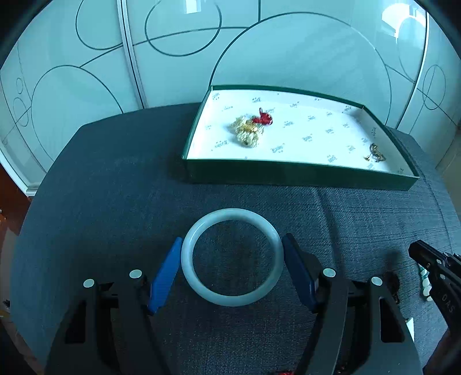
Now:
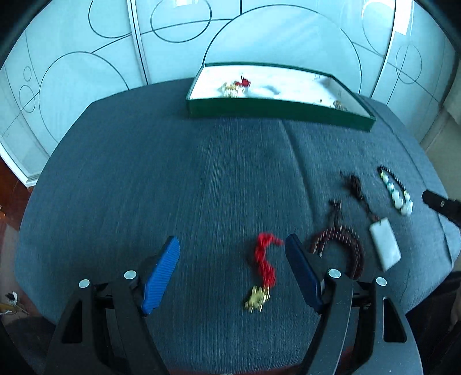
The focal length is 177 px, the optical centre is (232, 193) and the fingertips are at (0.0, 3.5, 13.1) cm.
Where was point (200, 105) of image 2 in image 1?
[203, 166]
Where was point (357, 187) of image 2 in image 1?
[395, 290]
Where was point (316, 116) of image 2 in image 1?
[359, 182]
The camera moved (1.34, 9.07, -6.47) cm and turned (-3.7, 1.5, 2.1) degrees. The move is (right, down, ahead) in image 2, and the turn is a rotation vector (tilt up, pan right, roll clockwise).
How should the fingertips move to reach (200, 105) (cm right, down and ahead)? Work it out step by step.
Match in image 1: (203, 166)
Lens distortion: too large to triangulate
Depth ≈ 22.8 cm
Right of the camera ≈ -4.5 cm
Down from the camera ≈ -12.5 cm
From the fingertips = (right, down, depth) − fingertips = (-4.5, -12.5, 22.8) − (0.0, 3.5, 13.1) = (-4.5, -16.0, 9.7) cm
If I closed now, would that point be between the fingertips? no
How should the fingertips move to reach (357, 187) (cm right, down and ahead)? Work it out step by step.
Match in image 1: (395, 290)
Lens distortion: too large to triangulate
Depth ≈ 17.0 cm
Right of the camera ≈ 14.7 cm
Down from the camera ≈ -0.7 cm
From the fingertips = (right, down, depth) − fingertips = (14.7, -0.7, 17.0) − (0.0, 3.5, 13.1) = (14.7, -4.2, 3.9) cm
If I closed now, would that point be between the fingertips? no
